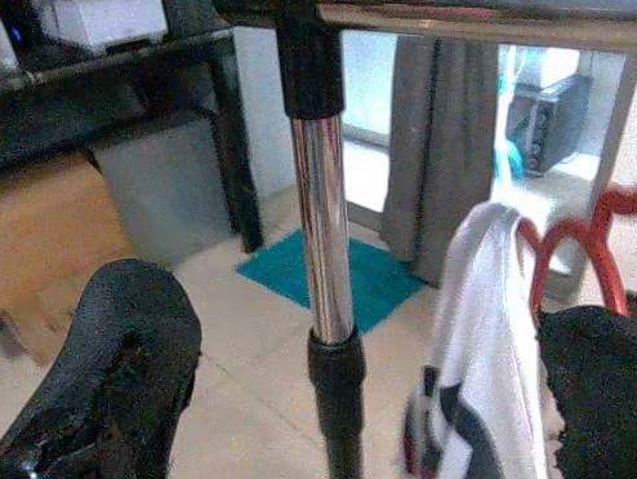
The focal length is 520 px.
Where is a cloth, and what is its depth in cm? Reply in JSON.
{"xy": [444, 89], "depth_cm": 103.7}
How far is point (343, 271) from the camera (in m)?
0.264
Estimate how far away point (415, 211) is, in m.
1.241
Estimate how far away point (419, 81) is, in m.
1.060
